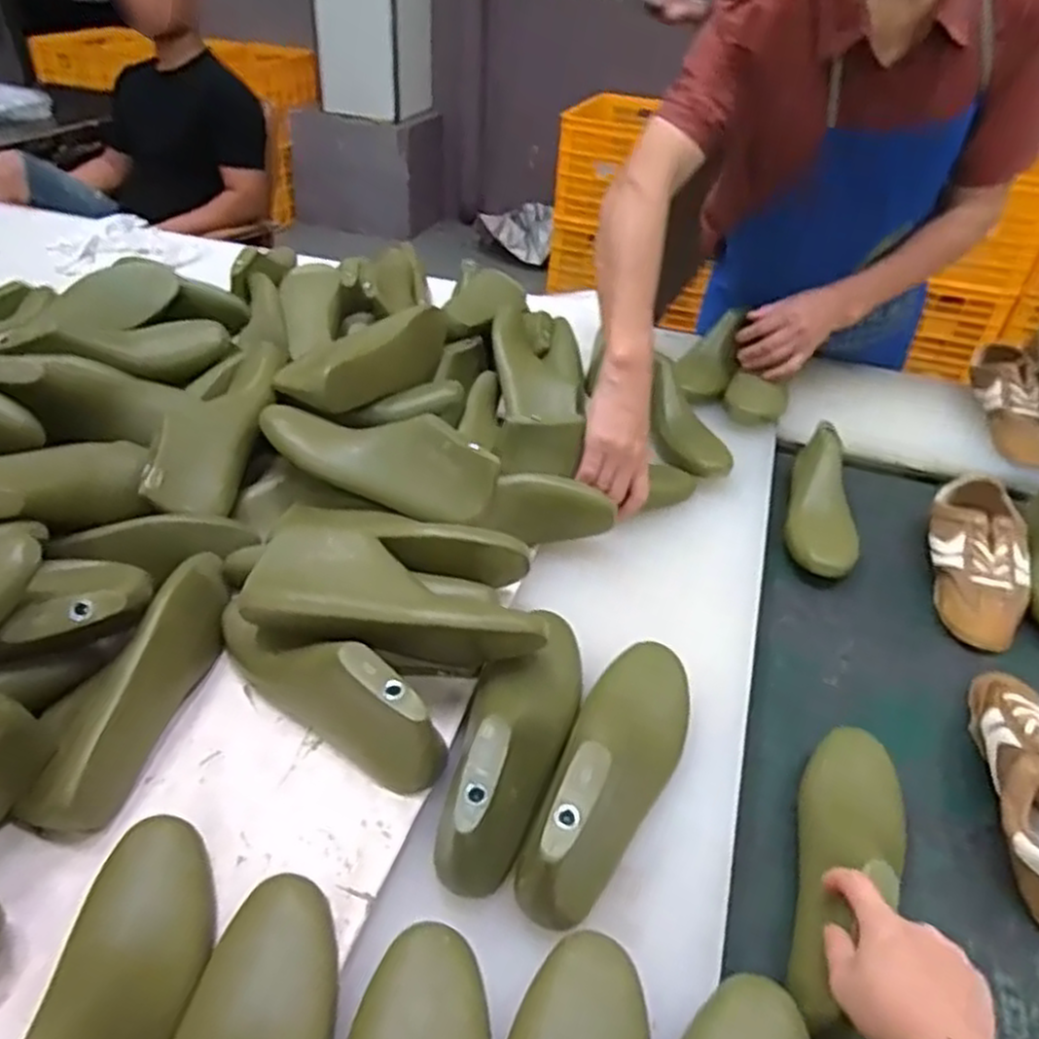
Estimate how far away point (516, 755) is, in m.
0.539
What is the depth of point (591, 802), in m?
0.521
